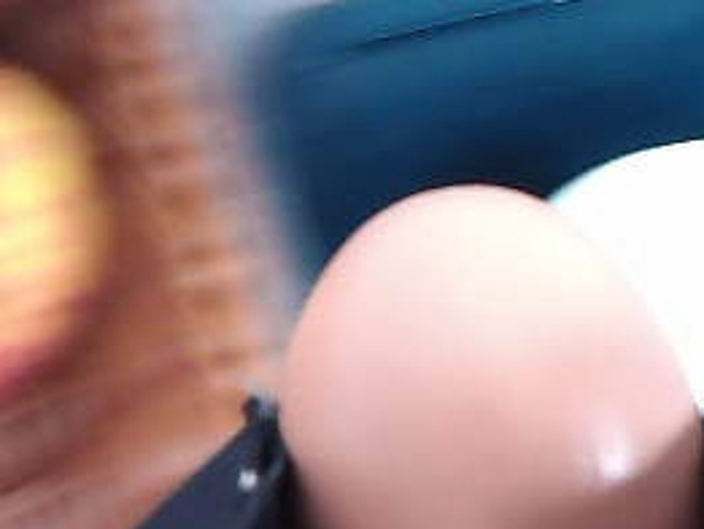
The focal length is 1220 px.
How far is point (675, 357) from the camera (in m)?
0.122
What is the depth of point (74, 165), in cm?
25.6
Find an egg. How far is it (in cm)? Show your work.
Location: (494, 435)
Opposite edges: (296, 504), (702, 470)
Apparent size = √((702 − 296)² + (504 − 470)²) = 407 px
Actual size ≈ 3.8 cm
Depth = focal length × actual size / apparent size = 1220 × 3.8 / 407 = 11.4 cm
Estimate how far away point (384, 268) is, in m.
0.115
